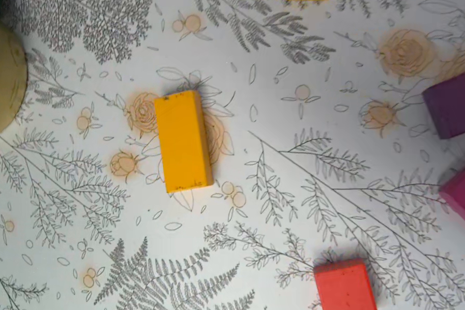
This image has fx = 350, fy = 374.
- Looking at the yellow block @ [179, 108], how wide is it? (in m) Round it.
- ~0.03 meters
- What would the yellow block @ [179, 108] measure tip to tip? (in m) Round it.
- ~0.06 meters
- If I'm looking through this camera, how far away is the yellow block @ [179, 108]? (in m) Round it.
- ~0.23 meters
